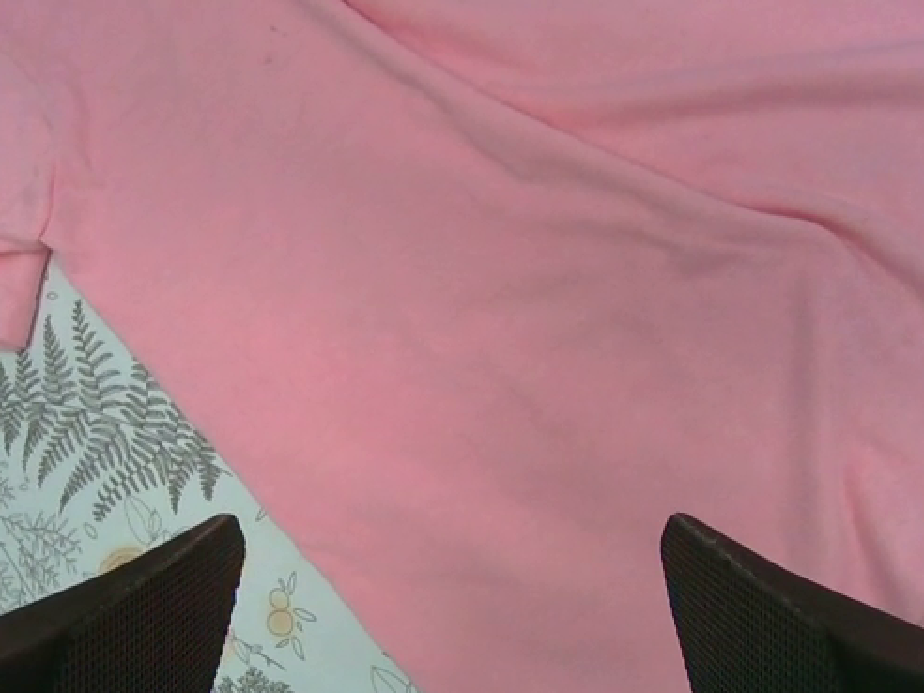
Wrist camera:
Along the tool axis, the pink cloth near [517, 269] sits beyond the tool tip by 15.0 cm.
The lateral offset of the pink cloth from the gripper fingertips is 2.4 cm to the right.
